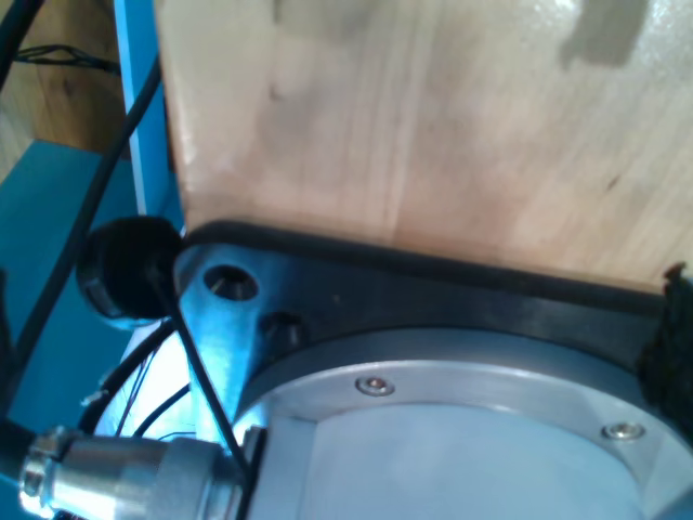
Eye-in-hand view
How far does point x=381, y=384 sit from point x=646, y=69 in centimeters?
About 7.9 cm, straight-line.
How far does point x=129, y=203 sit from point x=454, y=315 in centimeters?
About 83.1 cm, straight-line.
How far does point x=549, y=262 sit from point x=572, y=337 in centimeters?
About 1.8 cm, straight-line.
Give the depth of point x=646, y=69 relative to the camera. Measure in centimeters.
It's about 10.1 cm away.
Estimate the distance from the camera to point x=549, y=262. Measure in centimeters.
Estimated at 13.2 cm.
farther from camera: point x=125, y=31 than point x=454, y=315? Return a boolean.
true
What distance is point x=381, y=384 from the camera at in centimeters?
Estimated at 14.4 cm.
Estimate depth: point x=572, y=337. Measure in centimeters.
It's roughly 13.7 cm from the lens.
